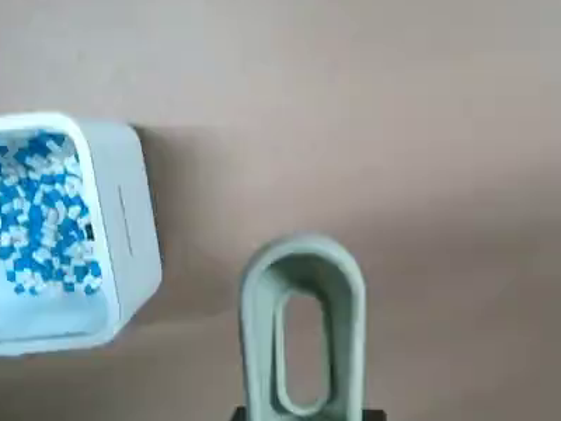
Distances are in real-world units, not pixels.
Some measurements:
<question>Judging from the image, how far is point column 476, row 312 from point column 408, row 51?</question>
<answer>~0.230 meters</answer>
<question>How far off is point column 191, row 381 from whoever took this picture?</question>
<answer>It's 0.494 meters away.</answer>
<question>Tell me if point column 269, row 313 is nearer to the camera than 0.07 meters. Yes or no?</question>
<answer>no</answer>
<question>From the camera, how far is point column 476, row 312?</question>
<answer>0.464 meters from the camera.</answer>
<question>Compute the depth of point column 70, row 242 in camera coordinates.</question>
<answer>Estimated at 0.474 meters.</answer>
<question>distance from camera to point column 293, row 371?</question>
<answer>About 0.484 meters.</answer>
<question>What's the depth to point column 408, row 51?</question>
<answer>About 0.438 meters.</answer>
